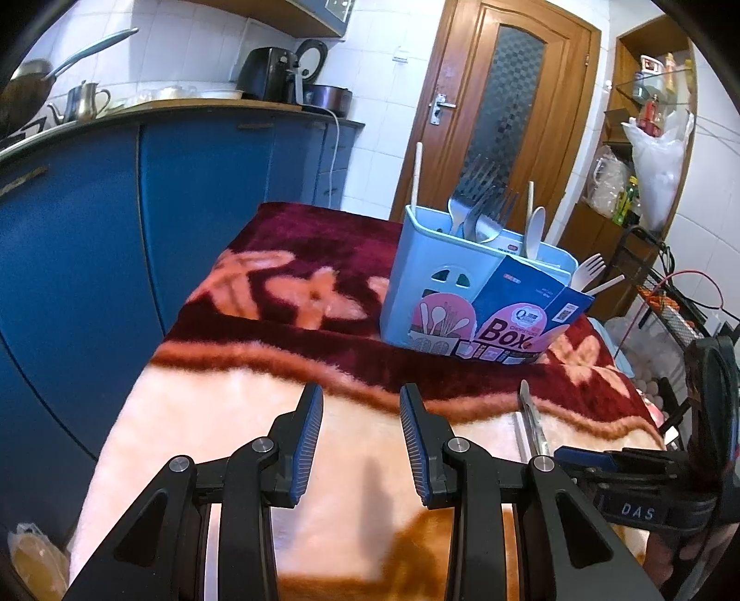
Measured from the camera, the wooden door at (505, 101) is 98.0 cm away.
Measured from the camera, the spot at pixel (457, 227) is 23.6 cm away.
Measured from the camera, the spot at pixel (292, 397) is 18.2 cm away.
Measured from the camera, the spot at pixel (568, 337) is 33.5 cm away.
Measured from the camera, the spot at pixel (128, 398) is 14.3 cm away.
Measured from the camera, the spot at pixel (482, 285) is 19.6 cm away.
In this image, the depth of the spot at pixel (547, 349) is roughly 32.0 cm.
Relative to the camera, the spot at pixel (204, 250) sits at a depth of 66.4 cm.
